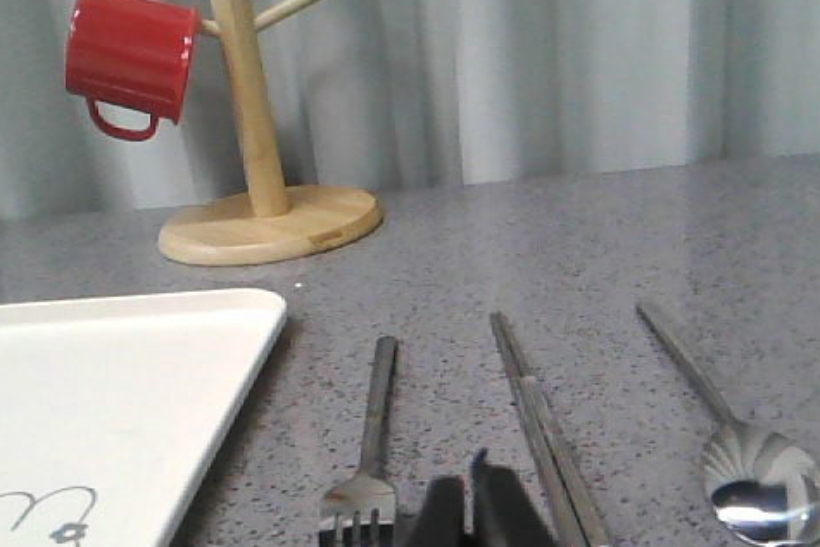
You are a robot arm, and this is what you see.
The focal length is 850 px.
Vertical direction of the tray near <71, 418> from the silver fork near <358, 508> in the frame: up
In this photo, the way the spoon near <765, 487> must go, left or right, to reach the tray near <71, 418> is left.
The silver fork near <358, 508> is, relative to the gripper in this image, on the left.
